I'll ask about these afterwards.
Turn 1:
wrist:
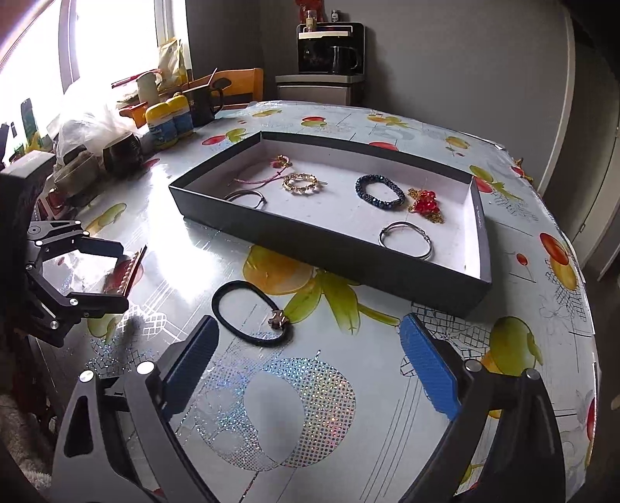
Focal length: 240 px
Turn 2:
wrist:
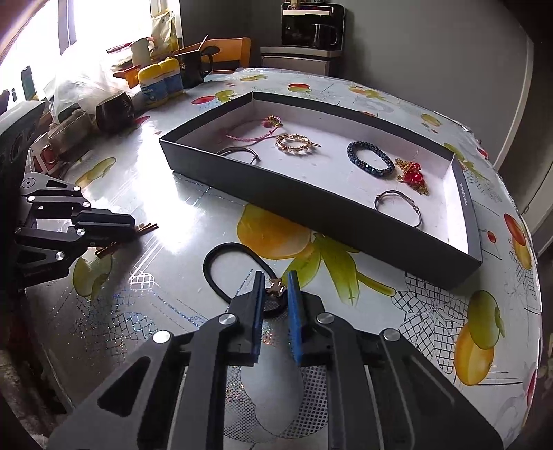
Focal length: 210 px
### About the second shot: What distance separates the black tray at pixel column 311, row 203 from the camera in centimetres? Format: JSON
{"estimate_cm": 13.7}

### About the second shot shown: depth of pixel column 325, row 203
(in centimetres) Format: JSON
{"estimate_cm": 13.0}

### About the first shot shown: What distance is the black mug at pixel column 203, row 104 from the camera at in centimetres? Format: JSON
{"estimate_cm": 51.2}

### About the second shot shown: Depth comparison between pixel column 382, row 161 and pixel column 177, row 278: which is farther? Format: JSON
{"estimate": "pixel column 382, row 161"}

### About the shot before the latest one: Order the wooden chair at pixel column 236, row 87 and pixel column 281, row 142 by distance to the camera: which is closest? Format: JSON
{"estimate": "pixel column 281, row 142"}

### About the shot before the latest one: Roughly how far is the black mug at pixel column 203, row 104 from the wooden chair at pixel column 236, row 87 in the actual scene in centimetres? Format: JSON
{"estimate_cm": 29.2}

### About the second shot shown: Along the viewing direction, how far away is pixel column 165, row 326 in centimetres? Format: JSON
{"estimate_cm": 11.1}

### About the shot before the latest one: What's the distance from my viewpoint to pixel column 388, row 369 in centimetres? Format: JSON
{"estimate_cm": 12.5}

